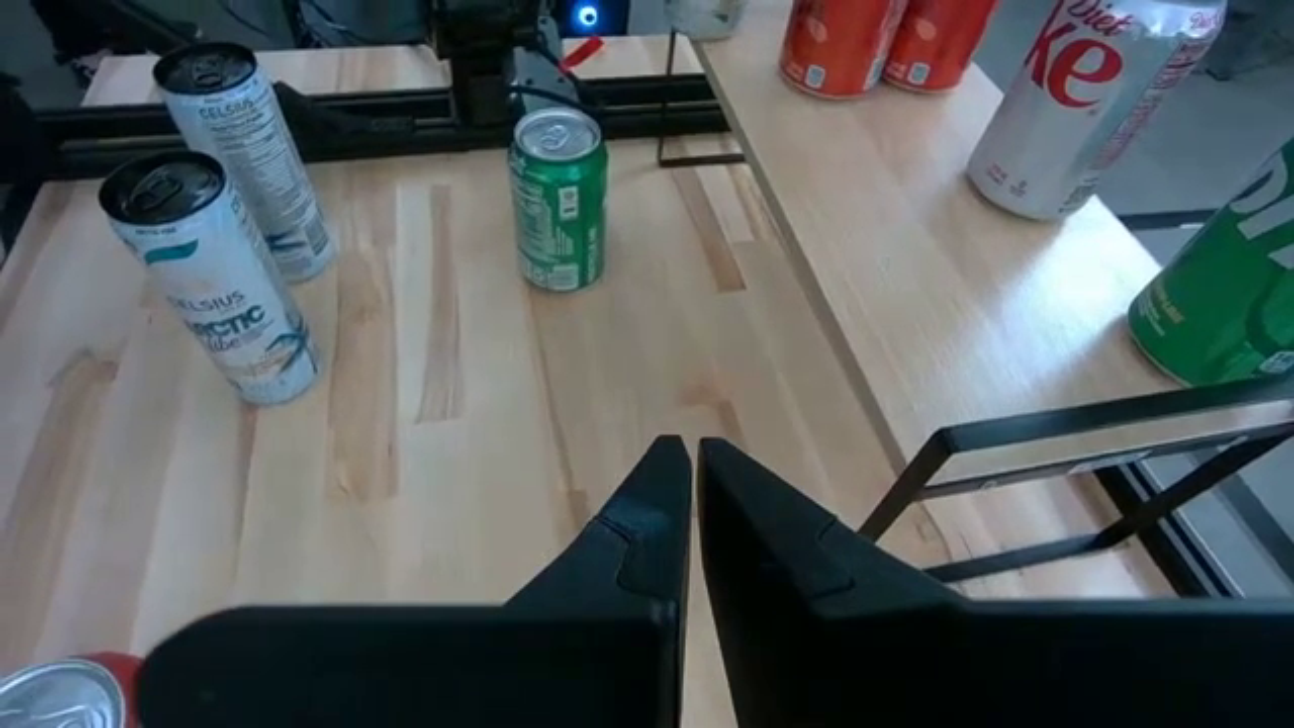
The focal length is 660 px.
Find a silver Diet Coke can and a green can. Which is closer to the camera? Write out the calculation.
Silver Diet Coke can: pixel (1117, 51), depth ~ 28.3 cm
Green can: pixel (559, 150), depth ~ 40.8 cm
Depths: 28.3 < 40.8
Answer: silver Diet Coke can
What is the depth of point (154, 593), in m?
0.348
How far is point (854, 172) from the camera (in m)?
0.376
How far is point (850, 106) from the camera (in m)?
0.416
